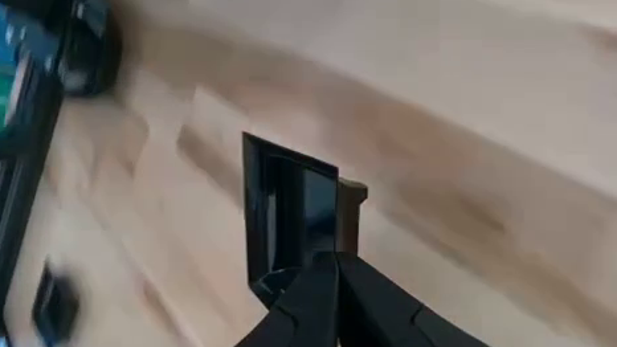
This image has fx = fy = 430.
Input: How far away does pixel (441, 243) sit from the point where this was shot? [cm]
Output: 15.9 cm.
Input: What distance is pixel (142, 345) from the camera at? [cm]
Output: 28.3 cm.
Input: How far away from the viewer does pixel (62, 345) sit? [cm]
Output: 36.0 cm.
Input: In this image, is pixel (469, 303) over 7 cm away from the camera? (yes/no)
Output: Yes.
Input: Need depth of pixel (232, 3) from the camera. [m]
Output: 0.262 m.
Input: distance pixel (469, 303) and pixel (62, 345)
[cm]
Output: 35.7 cm.
